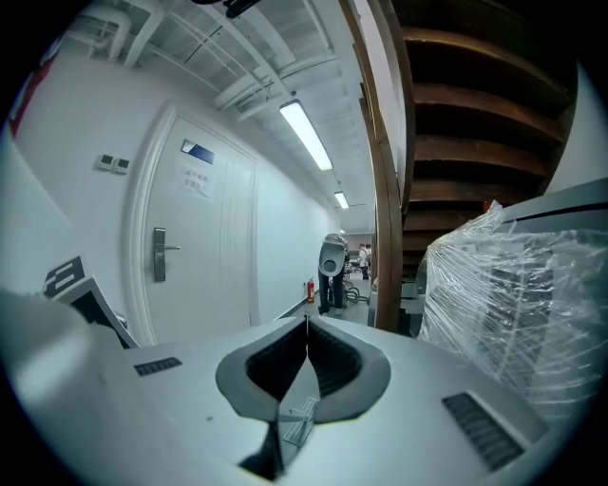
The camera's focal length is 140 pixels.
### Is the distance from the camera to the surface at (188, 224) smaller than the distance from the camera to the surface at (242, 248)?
yes

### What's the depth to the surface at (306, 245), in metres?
~2.81 m

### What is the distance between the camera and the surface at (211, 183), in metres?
~1.06 m

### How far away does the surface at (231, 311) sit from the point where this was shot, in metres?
~1.23 m

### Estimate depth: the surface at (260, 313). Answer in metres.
~1.61 m

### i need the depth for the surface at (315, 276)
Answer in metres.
~3.29 m

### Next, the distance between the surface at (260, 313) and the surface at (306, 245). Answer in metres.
~1.57 m

